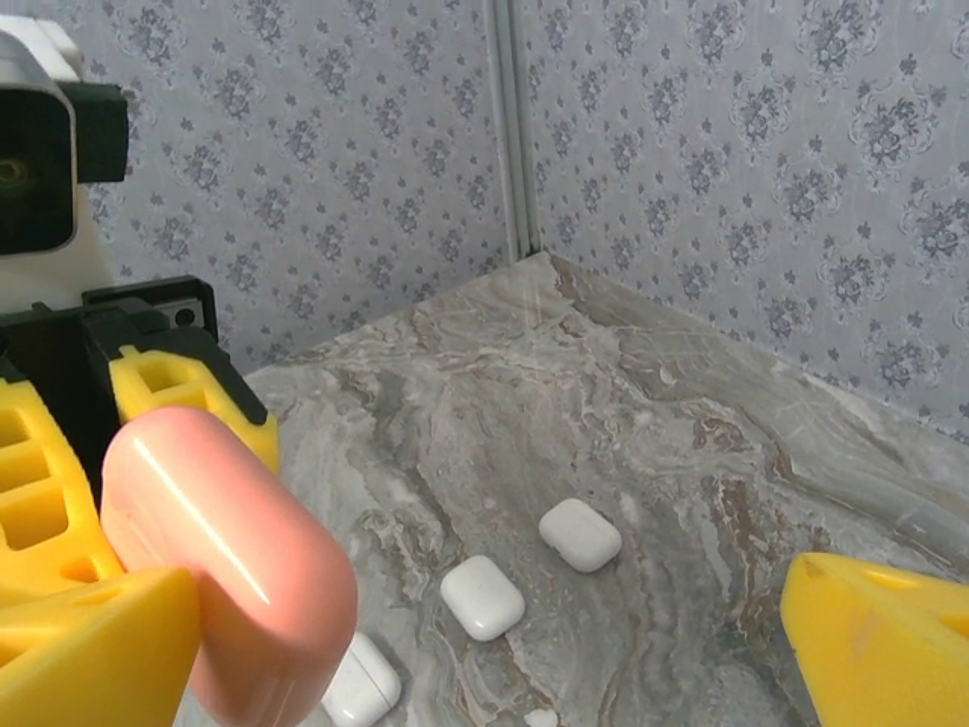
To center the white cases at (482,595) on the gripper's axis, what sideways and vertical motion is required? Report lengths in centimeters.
0.5 cm left, then 25.0 cm down
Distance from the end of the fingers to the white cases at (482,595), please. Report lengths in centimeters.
33.8 cm
